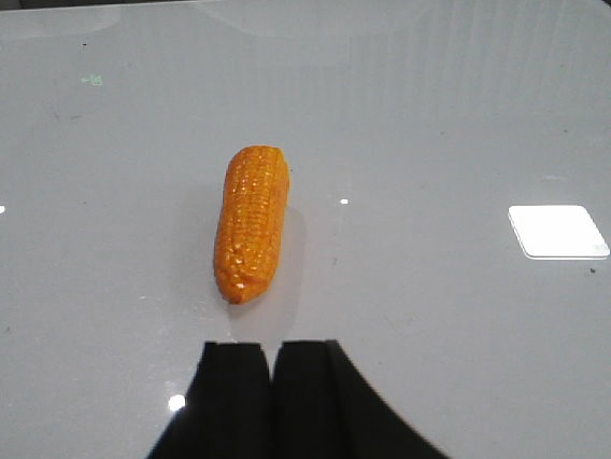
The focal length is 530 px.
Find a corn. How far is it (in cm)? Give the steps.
Location: (256, 183)
Edges: (220, 220), (281, 229)
Size in pixels = √((281 − 220)² + (229 − 220)²) = 62 px
Real size ≈ 3.7 cm
Distance = focal length × real size ÷ size in pixels = 530 × 3.7 ÷ 62 = 31.6 cm
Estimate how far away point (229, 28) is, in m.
0.702
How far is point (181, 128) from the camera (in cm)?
49.3
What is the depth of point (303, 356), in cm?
10.6
